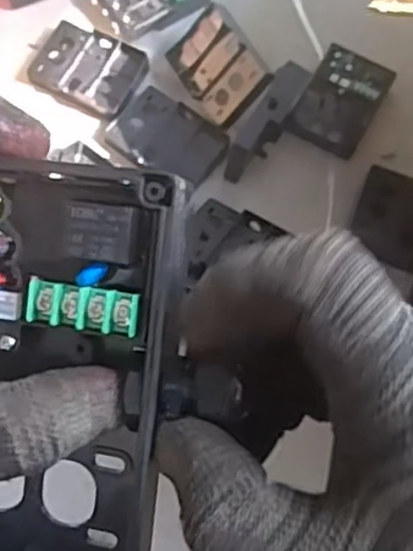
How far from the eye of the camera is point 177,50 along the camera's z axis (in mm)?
895

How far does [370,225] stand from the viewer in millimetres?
810

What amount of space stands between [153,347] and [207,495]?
0.04m

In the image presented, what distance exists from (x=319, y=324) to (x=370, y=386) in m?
0.02

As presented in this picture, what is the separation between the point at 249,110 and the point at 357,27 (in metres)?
0.26

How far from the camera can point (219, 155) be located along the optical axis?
84.8 cm

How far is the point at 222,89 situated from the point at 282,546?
0.72m

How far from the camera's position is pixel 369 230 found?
2.655 feet

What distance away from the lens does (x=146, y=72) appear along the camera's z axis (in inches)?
34.56

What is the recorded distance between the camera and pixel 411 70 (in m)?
0.99

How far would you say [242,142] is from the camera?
2.600 feet

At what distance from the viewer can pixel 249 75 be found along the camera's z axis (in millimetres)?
829

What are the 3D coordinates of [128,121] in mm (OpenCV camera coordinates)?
(-91, -179, 864)

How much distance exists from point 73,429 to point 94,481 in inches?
1.26

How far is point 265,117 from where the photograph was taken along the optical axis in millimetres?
804

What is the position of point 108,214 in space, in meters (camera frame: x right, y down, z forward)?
(-0.026, -0.016, 0.194)

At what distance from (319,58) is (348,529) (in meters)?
0.80

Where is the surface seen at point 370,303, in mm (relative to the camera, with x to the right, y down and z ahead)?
(38, 7, 176)
